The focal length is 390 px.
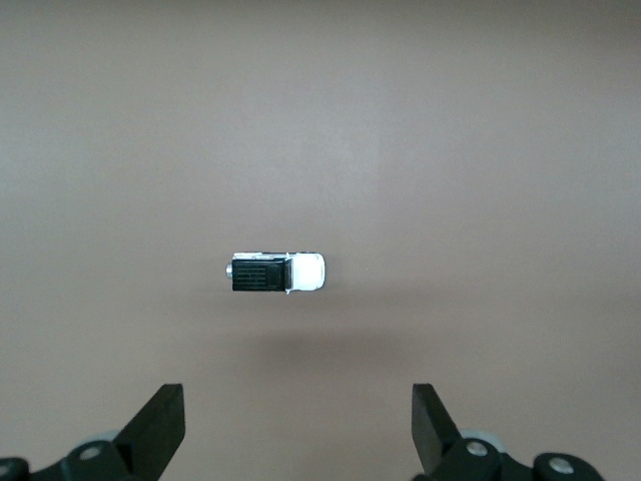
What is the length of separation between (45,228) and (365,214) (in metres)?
0.459

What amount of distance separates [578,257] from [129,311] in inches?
25.66

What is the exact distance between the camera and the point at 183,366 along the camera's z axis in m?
0.571

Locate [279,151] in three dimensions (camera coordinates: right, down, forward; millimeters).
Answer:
(-61, -129, 540)

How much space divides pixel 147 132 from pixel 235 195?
15.1 cm

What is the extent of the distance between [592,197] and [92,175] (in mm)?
706

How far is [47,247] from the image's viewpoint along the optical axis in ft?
1.824

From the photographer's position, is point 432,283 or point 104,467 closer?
point 104,467

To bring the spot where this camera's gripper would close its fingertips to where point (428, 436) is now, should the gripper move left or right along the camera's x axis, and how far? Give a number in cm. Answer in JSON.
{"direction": "right", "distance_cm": 4.4}

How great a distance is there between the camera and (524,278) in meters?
0.553

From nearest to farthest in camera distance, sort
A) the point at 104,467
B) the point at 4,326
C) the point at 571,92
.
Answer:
the point at 104,467, the point at 571,92, the point at 4,326

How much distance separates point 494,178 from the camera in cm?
54.0

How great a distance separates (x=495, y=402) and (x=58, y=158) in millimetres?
722

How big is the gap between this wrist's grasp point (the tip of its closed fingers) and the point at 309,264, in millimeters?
367

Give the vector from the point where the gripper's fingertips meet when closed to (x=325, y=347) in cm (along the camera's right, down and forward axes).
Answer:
(1.2, 8.7, 40.2)

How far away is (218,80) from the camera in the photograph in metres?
0.532

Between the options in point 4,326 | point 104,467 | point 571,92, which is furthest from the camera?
point 4,326

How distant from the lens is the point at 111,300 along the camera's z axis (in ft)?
1.846

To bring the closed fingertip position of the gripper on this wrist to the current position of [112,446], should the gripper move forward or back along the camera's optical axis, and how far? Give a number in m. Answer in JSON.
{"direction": "back", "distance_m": 0.059}

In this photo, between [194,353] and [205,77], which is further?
[194,353]

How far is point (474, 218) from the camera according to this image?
54.6 centimetres

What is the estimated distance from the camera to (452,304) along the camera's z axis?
1.829 feet

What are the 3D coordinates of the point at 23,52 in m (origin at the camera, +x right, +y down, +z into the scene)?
(-0.413, -0.264, 0.531)

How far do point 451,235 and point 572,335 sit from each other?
23.2 cm

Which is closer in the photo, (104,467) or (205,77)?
(104,467)

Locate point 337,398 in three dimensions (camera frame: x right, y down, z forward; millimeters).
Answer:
(20, 227, 572)

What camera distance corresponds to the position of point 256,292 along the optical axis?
0.560 meters
